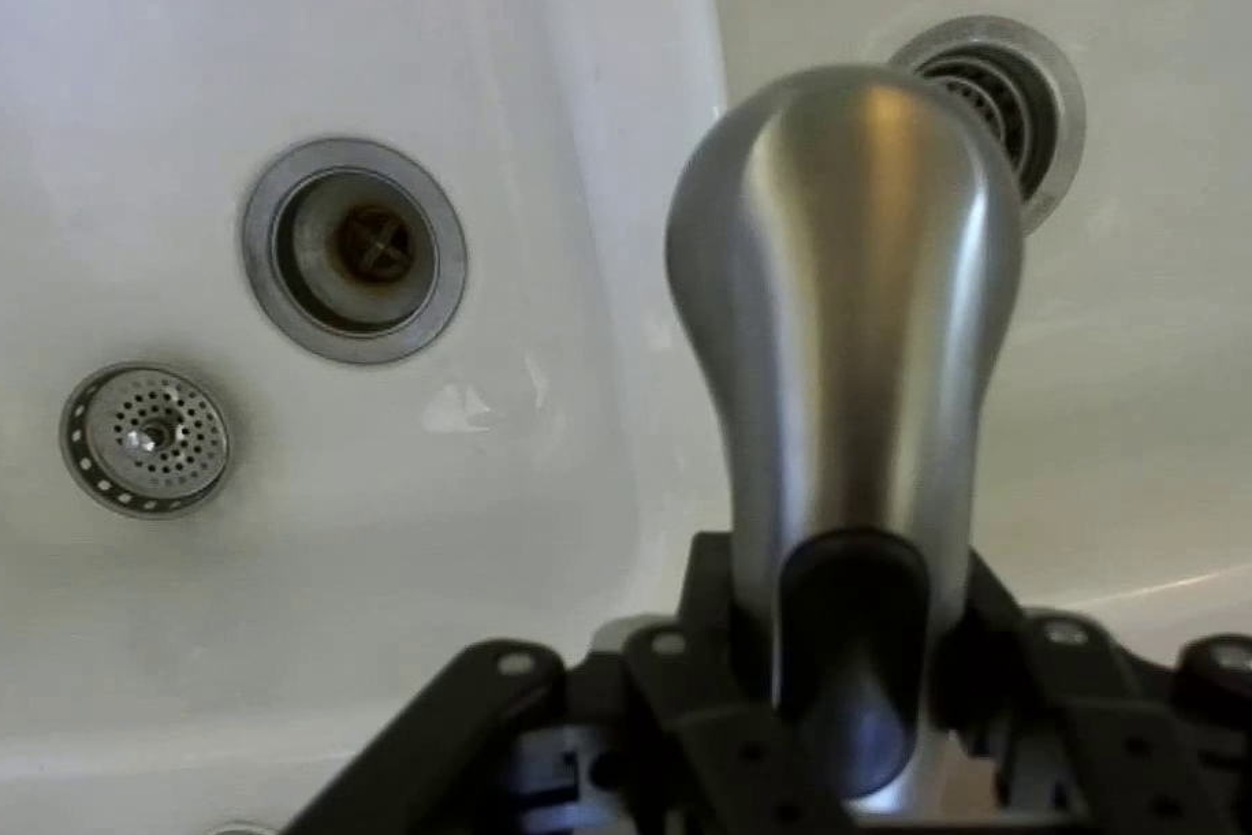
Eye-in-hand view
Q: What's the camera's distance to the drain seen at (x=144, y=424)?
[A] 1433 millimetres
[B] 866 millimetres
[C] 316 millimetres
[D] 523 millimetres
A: D
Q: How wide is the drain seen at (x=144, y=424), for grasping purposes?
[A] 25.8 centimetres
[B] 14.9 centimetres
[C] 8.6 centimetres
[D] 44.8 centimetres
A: C
